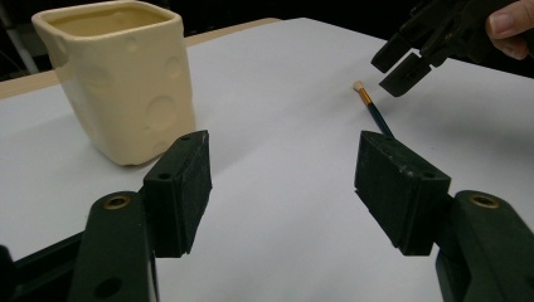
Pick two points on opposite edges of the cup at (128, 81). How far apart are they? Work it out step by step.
True size ≈ 9.5 cm
Edges: (65, 91), (189, 73)
Apparent size = √((189 − 65)² + (91 − 73)²) = 125 px
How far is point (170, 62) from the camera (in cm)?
20.3
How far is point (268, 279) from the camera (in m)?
0.165
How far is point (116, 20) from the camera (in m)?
0.232
